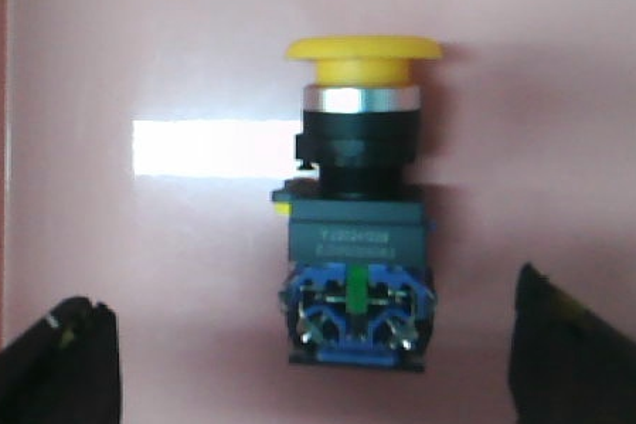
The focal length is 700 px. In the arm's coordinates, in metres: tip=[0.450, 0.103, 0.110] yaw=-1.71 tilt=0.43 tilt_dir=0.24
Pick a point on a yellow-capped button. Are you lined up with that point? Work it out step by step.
Yellow-capped button: at (349, 61)
Where the gripper would land: (343, 298)
Gap right in the picture ≈ 0.003 m
Gap up in the picture ≈ 0.054 m
Picture right, in the arm's axes = (cos(yaw), sin(yaw)) = (cos(-1.71), sin(-1.71)) = (-0.139, -0.990)
Picture up, in the arm's axes = (-sin(yaw), cos(yaw)) = (0.990, -0.139)
Move = gap right * picture right + gap up * picture up = 0.003 * (-0.139, -0.990) + 0.054 * (0.990, -0.139) = (0.053, -0.010) m
New position = tip + move = (0.450, 0.103) + (0.053, -0.010) = (0.503, 0.093) m
Distance to move = sqrt(0.053^2 + (-0.010)^2) = 0.054 m
Lined up (within 0.02 m)? 0.054 >= 0.02, so no
